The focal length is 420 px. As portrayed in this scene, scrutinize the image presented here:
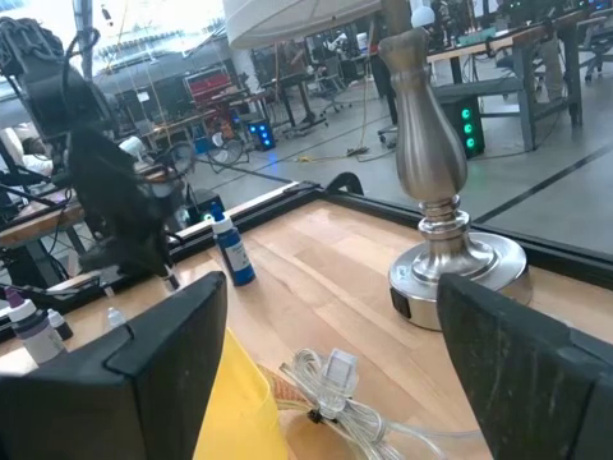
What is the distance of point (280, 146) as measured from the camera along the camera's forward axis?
4.390 meters

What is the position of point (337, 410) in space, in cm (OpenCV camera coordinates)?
(2.2, 13.0, 29.8)

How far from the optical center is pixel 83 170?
0.427 metres

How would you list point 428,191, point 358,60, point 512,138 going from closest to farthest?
1. point 428,191
2. point 512,138
3. point 358,60

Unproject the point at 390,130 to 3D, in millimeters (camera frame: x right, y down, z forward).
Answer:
(748, -887, 3727)

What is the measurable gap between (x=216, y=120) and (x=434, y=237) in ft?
13.633

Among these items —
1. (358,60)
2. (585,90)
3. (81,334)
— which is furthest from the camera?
(358,60)

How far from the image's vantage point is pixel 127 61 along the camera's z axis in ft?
12.685

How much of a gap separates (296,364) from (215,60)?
435.0 cm

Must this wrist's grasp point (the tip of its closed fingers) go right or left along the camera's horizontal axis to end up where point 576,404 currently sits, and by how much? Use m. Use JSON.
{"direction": "right", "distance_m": 0.033}

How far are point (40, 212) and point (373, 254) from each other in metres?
1.758

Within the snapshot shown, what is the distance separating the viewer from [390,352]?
0.372 meters

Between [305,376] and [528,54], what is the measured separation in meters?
3.331

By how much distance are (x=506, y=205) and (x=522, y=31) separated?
1.432 metres

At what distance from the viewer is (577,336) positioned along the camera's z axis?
7.3 cm

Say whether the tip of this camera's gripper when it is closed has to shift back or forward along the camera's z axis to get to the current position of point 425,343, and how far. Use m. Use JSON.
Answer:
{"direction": "forward", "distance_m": 0.260}

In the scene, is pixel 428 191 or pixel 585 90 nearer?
pixel 428 191

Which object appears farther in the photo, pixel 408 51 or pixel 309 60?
pixel 309 60

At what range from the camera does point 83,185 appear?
0.434 m

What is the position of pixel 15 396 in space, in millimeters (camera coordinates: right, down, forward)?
(-25, 14, 35)

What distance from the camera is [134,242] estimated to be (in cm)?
48.6

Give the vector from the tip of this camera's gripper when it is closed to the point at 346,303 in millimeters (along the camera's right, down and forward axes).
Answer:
(36, 64, 356)

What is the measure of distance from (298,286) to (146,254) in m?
0.194

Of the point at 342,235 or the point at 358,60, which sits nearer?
the point at 342,235

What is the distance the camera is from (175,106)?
409.7cm

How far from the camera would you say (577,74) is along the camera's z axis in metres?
3.264

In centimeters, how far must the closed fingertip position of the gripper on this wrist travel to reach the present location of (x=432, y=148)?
28.1
